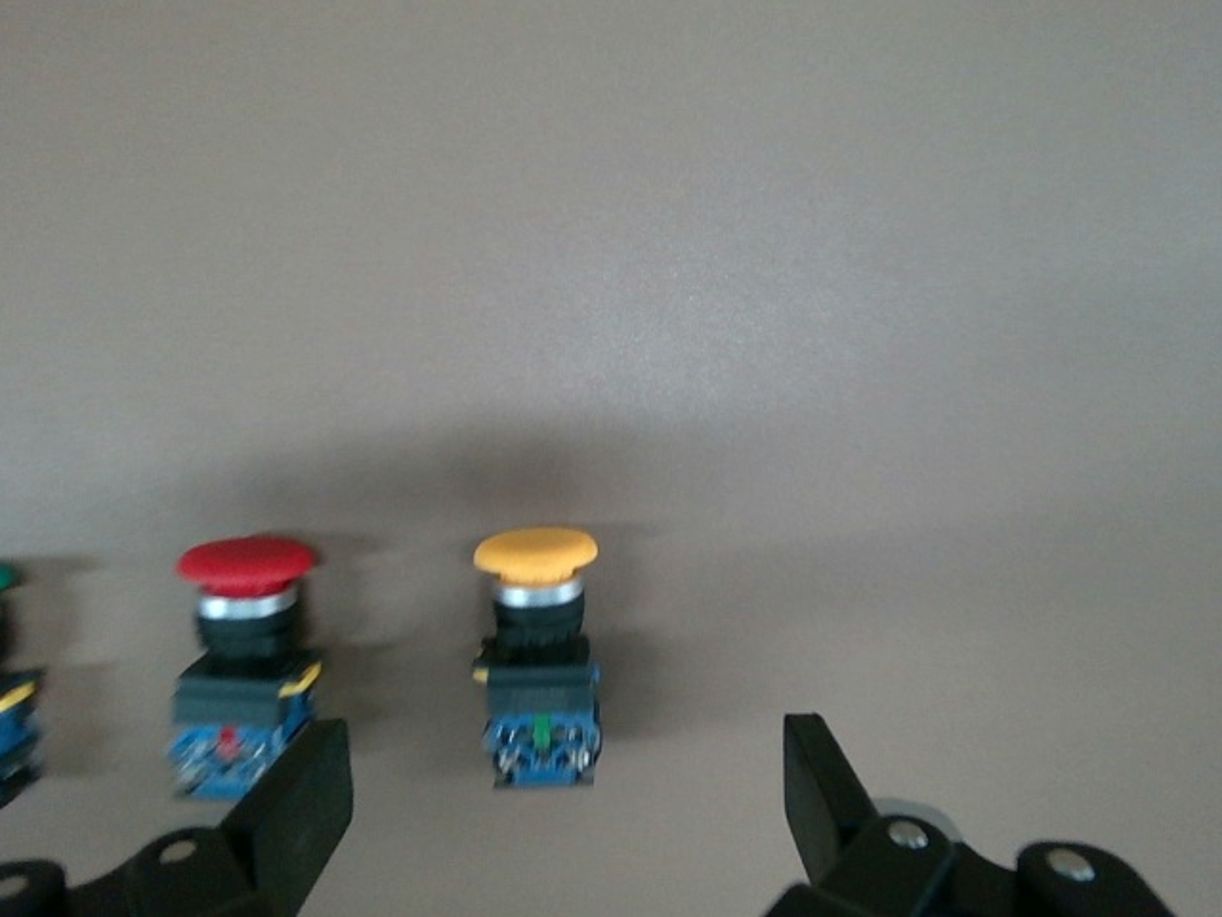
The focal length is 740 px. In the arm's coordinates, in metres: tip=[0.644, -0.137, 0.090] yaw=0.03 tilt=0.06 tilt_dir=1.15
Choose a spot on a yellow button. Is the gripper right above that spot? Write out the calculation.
Yellow button: pixel (527, 558)
Spot straight below the gripper: (574, 630)
Gap right in the image ≈ -0.014 m
Gap up in the image ≈ 0.025 m
Image right, in the arm's axes = (cos(yaw), sin(yaw)) = (cos(0.03), sin(0.03)) = (1.000, 0.030)
Image up, in the arm's axes = (-sin(yaw), cos(yaw)) = (-0.030, 1.000)
Move = gap right * image right + gap up * image up = -0.014 * (1.000, 0.030) + 0.025 * (-0.030, 1.000) = (-0.015, 0.025) m
Goal = tip + move = (0.644, -0.137) + (-0.015, 0.025) = (0.629, -0.112) m
Length of the move = sqrt((-0.015)^2 + 0.025^2) = 0.029 m
Lined up (within 0.02 m)? 0.029 >= 0.02, so no
